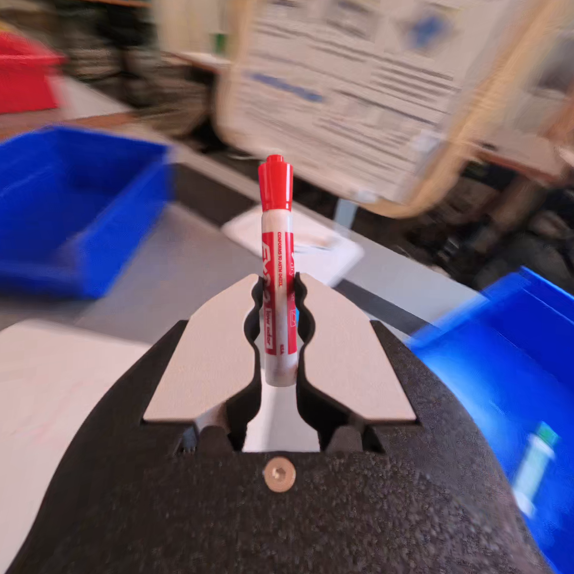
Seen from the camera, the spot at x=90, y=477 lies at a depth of 0.05 m.
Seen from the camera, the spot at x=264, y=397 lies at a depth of 0.29 m.
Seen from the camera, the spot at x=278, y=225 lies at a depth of 0.13 m.
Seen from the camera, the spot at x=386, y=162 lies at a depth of 0.31 m.
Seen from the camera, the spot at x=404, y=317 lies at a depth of 0.42 m.
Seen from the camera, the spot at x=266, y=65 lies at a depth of 0.35 m.
